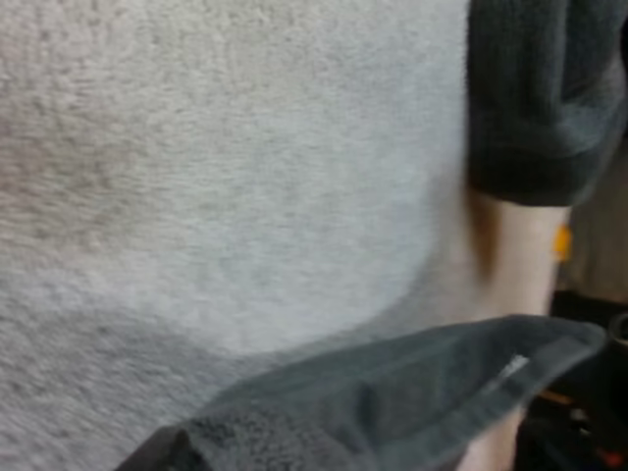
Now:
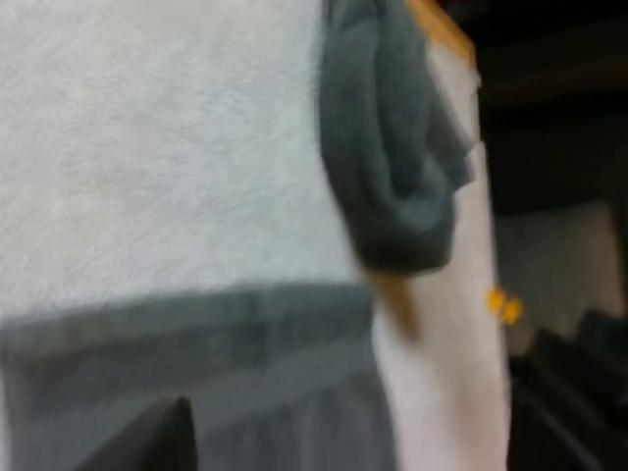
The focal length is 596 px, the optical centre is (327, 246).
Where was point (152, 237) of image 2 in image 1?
[263, 80]
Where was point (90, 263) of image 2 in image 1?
[177, 107]
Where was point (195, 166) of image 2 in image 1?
out of view
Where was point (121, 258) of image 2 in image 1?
[219, 106]
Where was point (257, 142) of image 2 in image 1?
out of view
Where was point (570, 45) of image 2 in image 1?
out of view
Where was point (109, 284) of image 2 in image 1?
[198, 144]
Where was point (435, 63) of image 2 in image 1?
out of view
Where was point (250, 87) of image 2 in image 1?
out of view
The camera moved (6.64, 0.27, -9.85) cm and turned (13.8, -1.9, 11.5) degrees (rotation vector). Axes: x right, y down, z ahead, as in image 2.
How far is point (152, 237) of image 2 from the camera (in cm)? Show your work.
In image 1: (263, 80)
Lens distortion: small
Without the rotation = (263, 80) rotated by (-13.8, 1.9, -11.5) degrees = (268, 240)
Shift in x = 268 − 152 = 116 px
Pixels from centre = 268 − 327 = -59 px
Depth = (focal length × move right − pixels from centre × move ahead) ÷ shift = (596 × 6.64 − (-59) × (-9.85)) ÷ 116 = (3957.44 − 581.15) ÷ 116 = 3376.29 ÷ 116 = 29.1 cm
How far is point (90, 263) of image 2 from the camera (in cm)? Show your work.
In image 1: (177, 107)
Lens distortion: small
Without the rotation = (177, 107) rotated by (-13.8, 1.9, -11.5) degrees = (191, 282)
Shift in x = 191 − 90 = 101 px
Pixels from centre = 191 − 327 = -136 px
Depth = (focal length × move right − pixels from centre × move ahead) ÷ shift = (596 × 6.64 − (-136) × (-9.85)) ÷ 101 = (3957.44 − 1339.6) ÷ 101 = 2617.84 ÷ 101 = 25.9 cm
